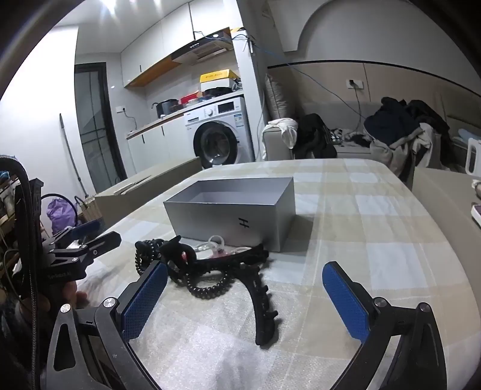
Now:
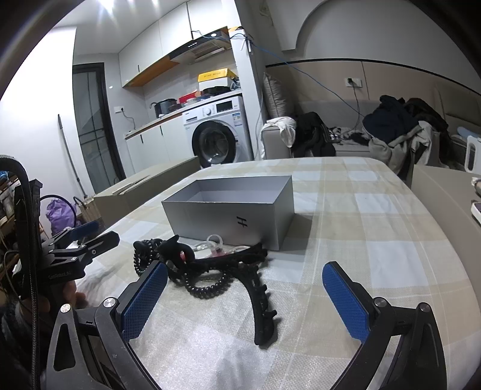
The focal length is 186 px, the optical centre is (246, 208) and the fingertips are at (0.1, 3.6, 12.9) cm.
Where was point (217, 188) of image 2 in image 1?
[219, 189]
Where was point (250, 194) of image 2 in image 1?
[251, 196]
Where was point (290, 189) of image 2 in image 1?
[291, 191]
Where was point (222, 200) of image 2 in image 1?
[223, 201]
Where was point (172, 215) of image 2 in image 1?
[173, 215]
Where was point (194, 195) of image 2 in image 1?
[196, 196]
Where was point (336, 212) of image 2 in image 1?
[337, 214]
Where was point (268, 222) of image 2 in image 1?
[270, 223]
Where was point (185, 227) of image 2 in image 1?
[187, 228]
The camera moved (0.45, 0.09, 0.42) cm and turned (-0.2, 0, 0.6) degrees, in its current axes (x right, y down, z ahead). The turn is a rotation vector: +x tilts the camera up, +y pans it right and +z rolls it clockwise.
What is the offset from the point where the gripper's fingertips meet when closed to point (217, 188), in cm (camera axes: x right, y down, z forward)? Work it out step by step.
In image 1: (219, 189)
Lens distortion: small
Corrected for the turn = (219, 189) rotated by (0.2, 0, -0.6) degrees = (219, 189)
Disparity in x = 219 − 217 = 2 px, too small to triangulate
Depth ≈ 33.6 cm
Right of the camera = (x − centre x) × depth / focal length = (217 − 246) × 33.6 / 186 = -5.2 cm
Down from the camera = (y − centre y) × depth / focal length = (188 − 208) × 33.6 / 186 = -3.6 cm
Offset = (right, down, depth) − fingertips = (-5.2, -3.6, 33.6) − (0.1, 3.6, 12.9) = (-5.3, -7.2, 20.7) cm
If I closed now, would that point be between the fingertips? no
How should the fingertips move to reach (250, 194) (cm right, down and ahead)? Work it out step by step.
In image 1: (251, 196)
Lens distortion: small
Corrected for the turn = (251, 196) rotated by (0.2, 0, -0.6) degrees = (251, 195)
Disparity in x = 251 − 250 = 1 px, too small to triangulate
Depth ≈ 31.6 cm
Right of the camera = (x − centre x) × depth / focal length = (250 − 246) × 31.6 / 186 = 0.7 cm
Down from the camera = (y − centre y) × depth / focal length = (194 − 208) × 31.6 / 186 = -2.4 cm
Offset = (right, down, depth) − fingertips = (0.7, -2.4, 31.6) − (0.1, 3.6, 12.9) = (0.6, -6.0, 18.7) cm
If I closed now, would that point be between the fingertips? no
